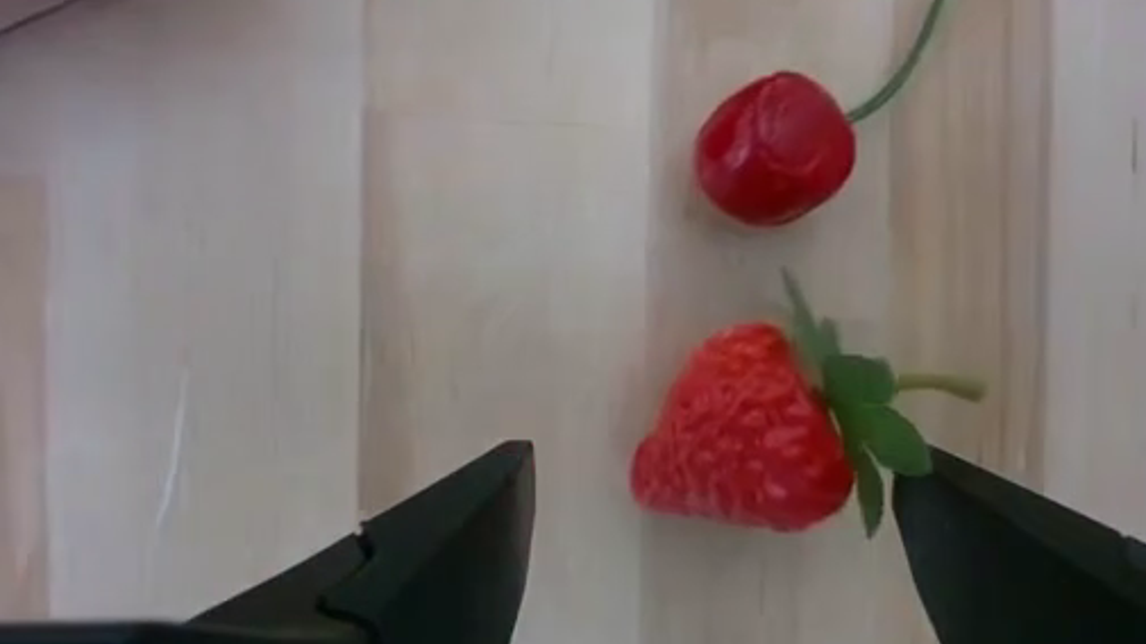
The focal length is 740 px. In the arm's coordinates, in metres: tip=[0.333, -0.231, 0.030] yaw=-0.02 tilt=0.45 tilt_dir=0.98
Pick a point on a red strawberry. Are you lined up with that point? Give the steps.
Red strawberry: pixel (740, 429)
Spot straight below the gripper: (718, 472)
Error right in the picture ≈ 0.000 m
Error up in the picture ≈ 0.007 m
Picture right, in the arm's axes = (cos(yaw), sin(yaw)) = (cos(-0.02), sin(-0.02)) = (1.000, -0.020)
Picture up, in the arm's axes = (-sin(yaw), cos(yaw)) = (0.020, 1.000)
Move = error right · picture right + error up · picture up = 0.000 · (1.000, -0.020) + 0.007 · (0.020, 1.000) = (0.000, 0.007) m
Goal = tip + move = (0.333, -0.231) + (0.000, 0.007) = (0.333, -0.224) m
Distance to move = √(0.000² + 0.007²) = 0.007 m
Lined up (within 0.02 m)? 0.007 < 0.02, so yes
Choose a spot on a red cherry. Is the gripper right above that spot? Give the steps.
Red cherry: pixel (777, 150)
Spot straight below the gripper: (718, 472)
Error right in the picture ≈ 0.008 m
Error up in the picture ≈ 0.047 m
Picture right, in the arm's axes = (cos(yaw), sin(yaw)) = (cos(-0.02), sin(-0.02)) = (1.000, -0.020)
Picture up, in the arm's axes = (-sin(yaw), cos(yaw)) = (0.020, 1.000)
Move = error right · picture right + error up · picture up = 0.008 · (1.000, -0.020) + 0.047 · (0.020, 1.000) = (0.009, 0.047) m
Goal = tip + move = (0.333, -0.231) + (0.009, 0.047) = (0.342, -0.184) m
Distance to move = √(0.009² + 0.047²) = 0.048 m
Lined up (within 0.02 m)? 0.048 ≥ 0.02, so no
